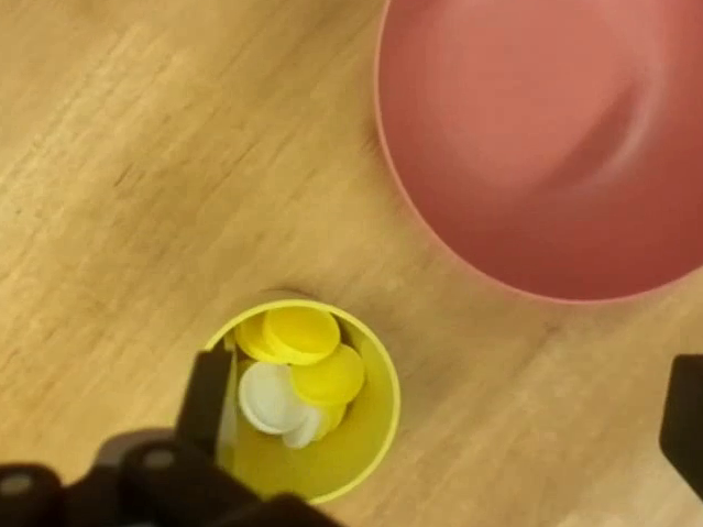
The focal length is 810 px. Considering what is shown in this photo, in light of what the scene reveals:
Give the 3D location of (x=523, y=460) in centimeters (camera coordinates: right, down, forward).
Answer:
(8.4, 9.7, 40.0)

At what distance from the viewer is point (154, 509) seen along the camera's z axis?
0.341ft

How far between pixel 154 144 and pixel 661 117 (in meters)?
0.228

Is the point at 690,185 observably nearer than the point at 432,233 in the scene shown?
No

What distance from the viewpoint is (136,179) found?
34.9 centimetres

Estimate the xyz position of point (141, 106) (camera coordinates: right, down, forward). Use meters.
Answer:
(-0.091, -0.068, 0.345)

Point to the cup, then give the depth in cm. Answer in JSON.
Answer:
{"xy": [369, 442], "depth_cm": 30.6}

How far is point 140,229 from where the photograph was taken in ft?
1.154

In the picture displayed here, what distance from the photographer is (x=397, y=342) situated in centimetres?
38.0

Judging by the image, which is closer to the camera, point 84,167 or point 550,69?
point 84,167

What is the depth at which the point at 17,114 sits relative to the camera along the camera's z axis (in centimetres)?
33.7

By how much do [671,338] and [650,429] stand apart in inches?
1.84

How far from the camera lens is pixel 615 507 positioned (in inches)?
16.20

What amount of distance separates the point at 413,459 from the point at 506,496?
0.052 metres

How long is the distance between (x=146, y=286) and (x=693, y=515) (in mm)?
297

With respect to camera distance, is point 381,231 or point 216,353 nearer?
point 216,353

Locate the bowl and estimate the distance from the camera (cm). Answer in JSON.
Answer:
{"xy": [535, 74], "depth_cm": 37.0}

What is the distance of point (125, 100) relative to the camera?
13.51 inches

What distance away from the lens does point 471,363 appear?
1.273 feet
